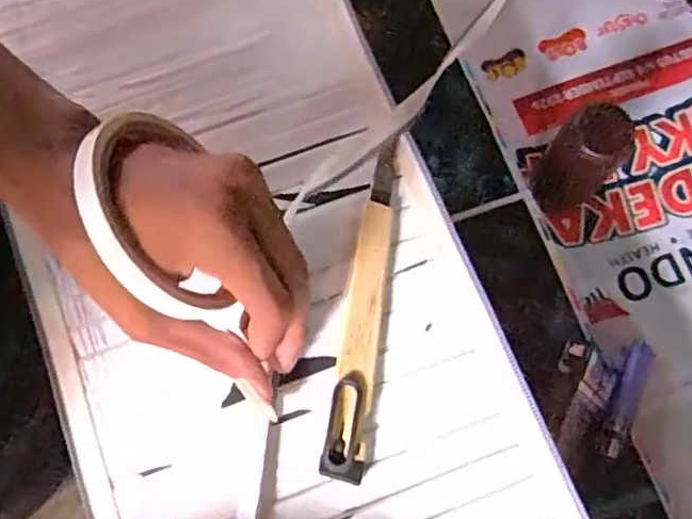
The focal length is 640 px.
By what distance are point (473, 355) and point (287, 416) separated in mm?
92

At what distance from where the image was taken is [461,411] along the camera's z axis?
0.297m

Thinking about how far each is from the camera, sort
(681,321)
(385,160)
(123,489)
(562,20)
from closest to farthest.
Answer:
(123,489), (385,160), (681,321), (562,20)

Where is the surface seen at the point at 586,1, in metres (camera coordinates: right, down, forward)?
(0.194, -0.208, 0.516)

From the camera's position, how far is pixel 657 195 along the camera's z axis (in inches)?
18.66

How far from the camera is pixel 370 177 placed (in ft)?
1.067

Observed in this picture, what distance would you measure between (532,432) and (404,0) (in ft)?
1.217

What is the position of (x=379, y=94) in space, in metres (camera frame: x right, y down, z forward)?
(0.017, -0.087, 0.335)

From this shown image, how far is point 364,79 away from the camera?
13.26 inches

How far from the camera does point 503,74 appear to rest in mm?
499

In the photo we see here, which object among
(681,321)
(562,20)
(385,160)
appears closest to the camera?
(385,160)

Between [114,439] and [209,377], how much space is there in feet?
0.168

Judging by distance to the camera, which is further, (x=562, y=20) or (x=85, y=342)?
(x=562, y=20)

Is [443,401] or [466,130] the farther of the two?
[466,130]

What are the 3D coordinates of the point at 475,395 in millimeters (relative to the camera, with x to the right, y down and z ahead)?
(60, 64, 299)

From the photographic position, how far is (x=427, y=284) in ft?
1.021

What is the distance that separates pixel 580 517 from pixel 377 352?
0.379 feet

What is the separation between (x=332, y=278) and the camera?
313 millimetres

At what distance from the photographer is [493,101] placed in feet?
1.622

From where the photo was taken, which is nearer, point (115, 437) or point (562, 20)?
point (115, 437)

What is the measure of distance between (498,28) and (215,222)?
0.365m

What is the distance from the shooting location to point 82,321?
1.007 ft

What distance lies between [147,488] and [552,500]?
182 millimetres
